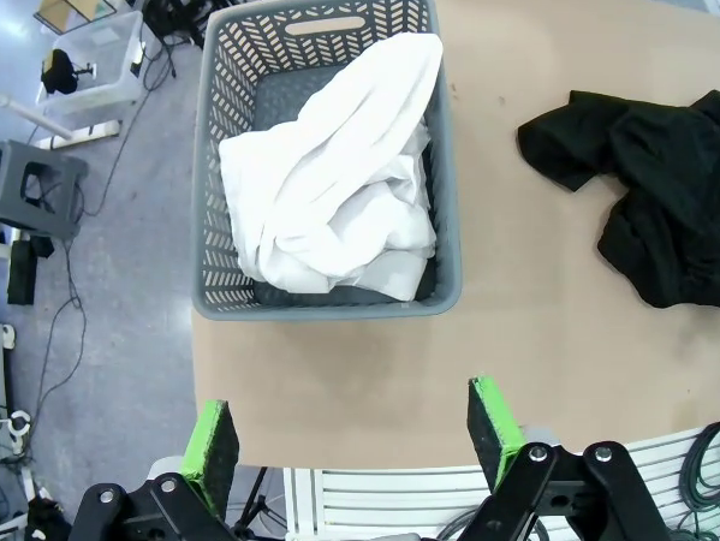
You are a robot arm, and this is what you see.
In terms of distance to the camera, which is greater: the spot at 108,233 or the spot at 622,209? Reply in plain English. The spot at 108,233 is farther.
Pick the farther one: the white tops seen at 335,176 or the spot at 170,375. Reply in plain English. That would be the spot at 170,375.
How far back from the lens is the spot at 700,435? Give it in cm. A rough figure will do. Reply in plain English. About 52 centimetres.
